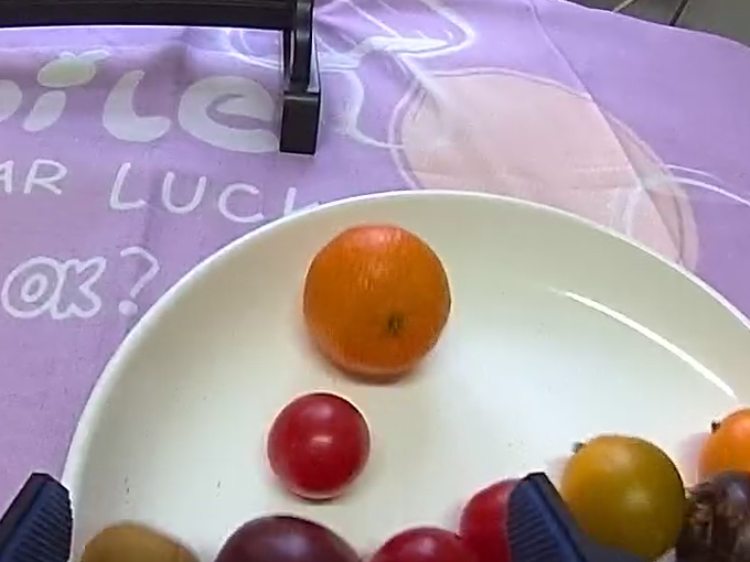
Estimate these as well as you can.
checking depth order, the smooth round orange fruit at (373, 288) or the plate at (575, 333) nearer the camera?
The smooth round orange fruit is in front.
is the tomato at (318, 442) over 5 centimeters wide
no
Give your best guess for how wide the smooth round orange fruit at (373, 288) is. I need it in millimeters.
That'd be about 44 millimeters.
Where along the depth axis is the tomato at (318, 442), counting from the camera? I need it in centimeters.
It's roughly 18.3 centimeters from the lens.
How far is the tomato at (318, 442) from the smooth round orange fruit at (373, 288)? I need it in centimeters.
Roughly 4.6 centimeters.
